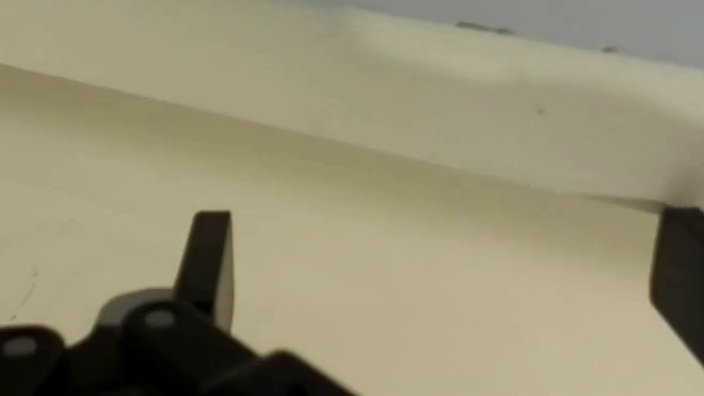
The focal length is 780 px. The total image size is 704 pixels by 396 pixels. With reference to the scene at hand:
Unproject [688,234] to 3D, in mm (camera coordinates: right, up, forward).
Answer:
(62, -6, 151)

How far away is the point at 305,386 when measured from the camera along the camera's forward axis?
0.094 metres

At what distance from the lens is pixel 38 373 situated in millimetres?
100

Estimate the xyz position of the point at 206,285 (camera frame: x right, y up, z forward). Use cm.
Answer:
(-2.4, -1.4, 12.7)

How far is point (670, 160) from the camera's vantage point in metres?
0.156

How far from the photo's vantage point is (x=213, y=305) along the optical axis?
0.126m

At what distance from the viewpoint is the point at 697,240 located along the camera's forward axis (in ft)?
0.483

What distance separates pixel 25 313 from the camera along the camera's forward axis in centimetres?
39.4

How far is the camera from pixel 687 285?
0.501 feet

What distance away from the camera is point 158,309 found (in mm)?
115

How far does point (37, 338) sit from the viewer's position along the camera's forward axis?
107 millimetres
